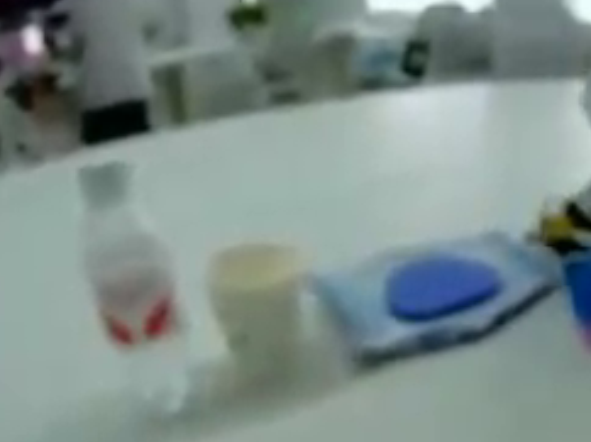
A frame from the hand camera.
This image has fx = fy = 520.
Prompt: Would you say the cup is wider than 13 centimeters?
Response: No

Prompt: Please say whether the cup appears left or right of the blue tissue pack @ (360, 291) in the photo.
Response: Left

